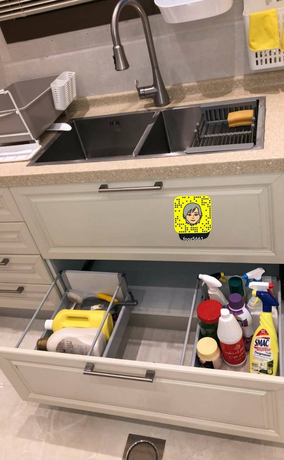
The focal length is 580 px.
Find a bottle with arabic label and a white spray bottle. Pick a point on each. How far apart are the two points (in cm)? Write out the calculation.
Bottle with arabic label: at (231, 340), depth ~ 189.2 cm
White spray bottle: at (259, 303), depth ~ 200.1 cm
Difference in the image plane ~ 15.3 cm
Depth difference = 200.1 - 189.2 = 10.9 cm
Distance = sqrt(difference in the image plane**2 + depth difference**2) = sqrt(15.3**2 + 10.9**2) = 18.8 cm
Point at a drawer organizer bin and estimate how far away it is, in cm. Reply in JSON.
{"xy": [279, 330], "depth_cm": 190.3}
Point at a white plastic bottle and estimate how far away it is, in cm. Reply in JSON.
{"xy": [74, 341], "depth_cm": 209.3}
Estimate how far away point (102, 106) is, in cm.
252.5
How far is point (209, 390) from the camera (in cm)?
181.9
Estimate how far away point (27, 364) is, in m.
2.023
